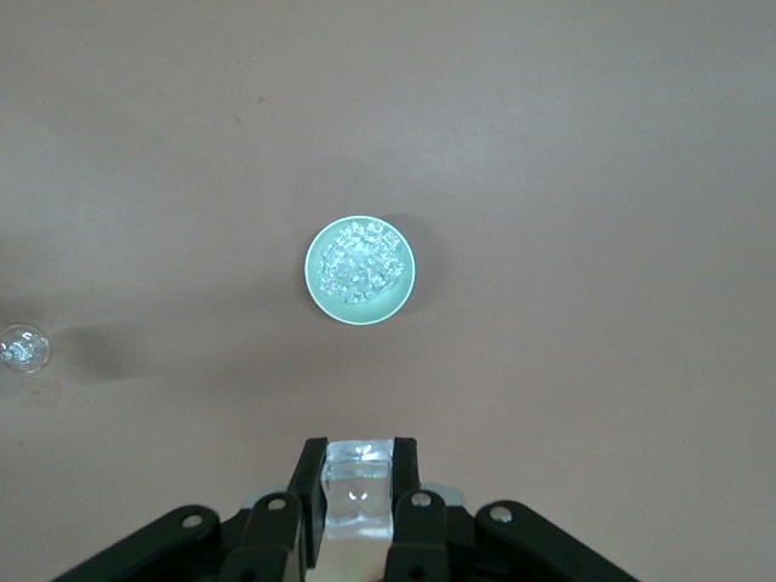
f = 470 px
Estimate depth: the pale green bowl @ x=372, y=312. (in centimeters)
Approximately 59.5 cm.
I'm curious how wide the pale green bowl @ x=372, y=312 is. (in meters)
Approximately 0.137 m.
